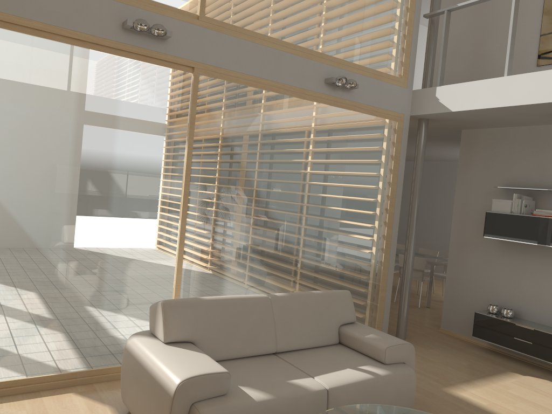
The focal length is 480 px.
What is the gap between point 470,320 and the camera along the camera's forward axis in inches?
239

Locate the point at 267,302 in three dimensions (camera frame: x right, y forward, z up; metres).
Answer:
(-0.07, 3.71, -0.74)

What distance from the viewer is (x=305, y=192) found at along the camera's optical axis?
4.88 metres

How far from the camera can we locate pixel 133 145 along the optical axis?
387cm

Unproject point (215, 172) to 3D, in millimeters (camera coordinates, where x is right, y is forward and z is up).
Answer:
(-538, 4279, 311)

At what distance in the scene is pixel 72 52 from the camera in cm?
355

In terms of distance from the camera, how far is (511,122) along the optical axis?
5.49 metres

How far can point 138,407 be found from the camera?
3066mm

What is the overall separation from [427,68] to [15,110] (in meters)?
4.46

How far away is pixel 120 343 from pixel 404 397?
7.50 feet

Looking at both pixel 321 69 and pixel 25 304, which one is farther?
pixel 321 69

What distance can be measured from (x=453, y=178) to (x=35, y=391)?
9.45m

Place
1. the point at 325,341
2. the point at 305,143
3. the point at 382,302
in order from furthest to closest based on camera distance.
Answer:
the point at 382,302, the point at 305,143, the point at 325,341

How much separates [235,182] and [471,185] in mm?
3385

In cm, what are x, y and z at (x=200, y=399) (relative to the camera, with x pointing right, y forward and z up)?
(-43, 275, -111)

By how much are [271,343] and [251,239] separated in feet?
3.92

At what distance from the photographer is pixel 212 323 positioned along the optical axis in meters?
3.38

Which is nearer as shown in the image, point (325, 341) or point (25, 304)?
point (25, 304)

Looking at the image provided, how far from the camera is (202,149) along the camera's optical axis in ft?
13.8

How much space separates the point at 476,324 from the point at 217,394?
3957 millimetres

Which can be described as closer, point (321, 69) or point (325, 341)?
point (325, 341)

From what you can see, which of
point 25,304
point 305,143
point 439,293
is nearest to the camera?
point 25,304

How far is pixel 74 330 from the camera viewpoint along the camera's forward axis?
3.73 meters
